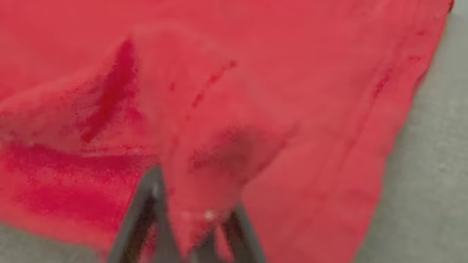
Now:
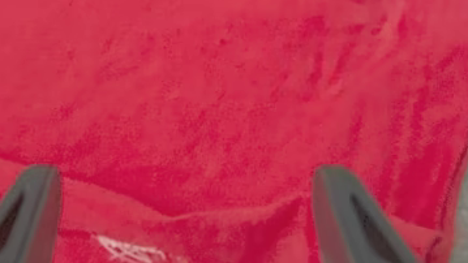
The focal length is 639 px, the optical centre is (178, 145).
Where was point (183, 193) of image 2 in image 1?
moved
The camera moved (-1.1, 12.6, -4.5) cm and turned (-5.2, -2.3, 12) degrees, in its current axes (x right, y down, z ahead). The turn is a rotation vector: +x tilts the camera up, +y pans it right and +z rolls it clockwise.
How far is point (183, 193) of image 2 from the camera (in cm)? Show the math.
In image 1: it moved, so can't triangulate
Estimated depth ≈ 17.8 cm
